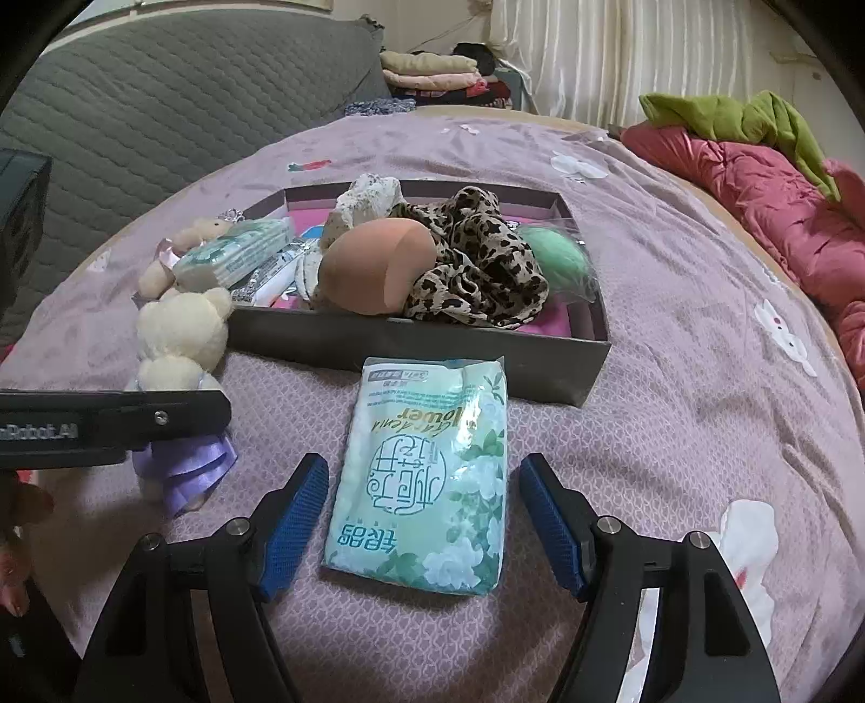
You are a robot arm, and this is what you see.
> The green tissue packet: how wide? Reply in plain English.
Maybe 51 millimetres.
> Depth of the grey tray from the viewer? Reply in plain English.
Roughly 134 millimetres from the viewpoint.
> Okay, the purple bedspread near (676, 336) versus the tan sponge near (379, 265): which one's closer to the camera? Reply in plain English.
That's the tan sponge.
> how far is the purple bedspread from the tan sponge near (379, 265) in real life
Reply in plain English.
About 187 millimetres.
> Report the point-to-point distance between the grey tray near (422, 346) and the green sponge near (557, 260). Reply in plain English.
My estimate is 81 millimetres.
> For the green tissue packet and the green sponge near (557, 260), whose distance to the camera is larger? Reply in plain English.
The more distant is the green sponge.
